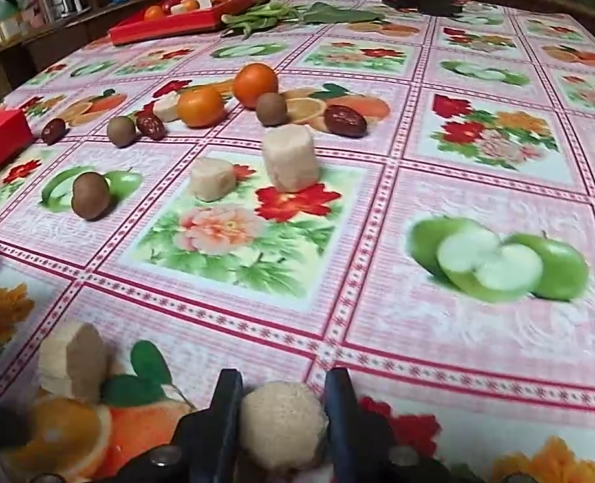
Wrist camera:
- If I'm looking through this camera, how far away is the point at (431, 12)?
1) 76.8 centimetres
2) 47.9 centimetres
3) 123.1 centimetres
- 2) 47.9 centimetres
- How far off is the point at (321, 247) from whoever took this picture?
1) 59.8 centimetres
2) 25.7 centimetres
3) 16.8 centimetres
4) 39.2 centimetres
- 3) 16.8 centimetres
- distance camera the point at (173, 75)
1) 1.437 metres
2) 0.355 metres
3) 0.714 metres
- 2) 0.355 metres
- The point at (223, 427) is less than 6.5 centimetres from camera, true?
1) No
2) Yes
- 1) No
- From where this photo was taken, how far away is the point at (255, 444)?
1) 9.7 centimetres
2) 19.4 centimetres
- 1) 9.7 centimetres
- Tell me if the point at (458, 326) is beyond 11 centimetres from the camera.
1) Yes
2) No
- 1) Yes
